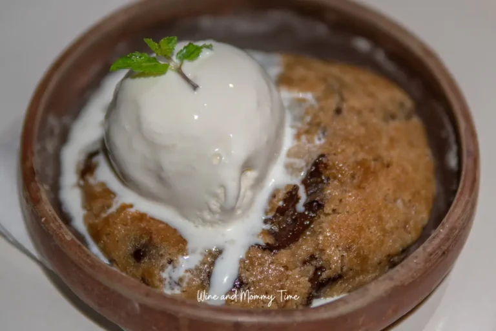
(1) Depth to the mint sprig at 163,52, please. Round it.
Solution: 26 centimetres, roughly.
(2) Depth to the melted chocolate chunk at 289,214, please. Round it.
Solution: 26 centimetres, roughly.
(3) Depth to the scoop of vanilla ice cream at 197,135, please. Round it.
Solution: 25 centimetres, roughly.
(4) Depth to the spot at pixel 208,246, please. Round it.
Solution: 26 centimetres, roughly.
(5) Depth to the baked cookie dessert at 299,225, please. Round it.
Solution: 26 centimetres, roughly.
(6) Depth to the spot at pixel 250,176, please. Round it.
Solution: 26 centimetres, roughly.
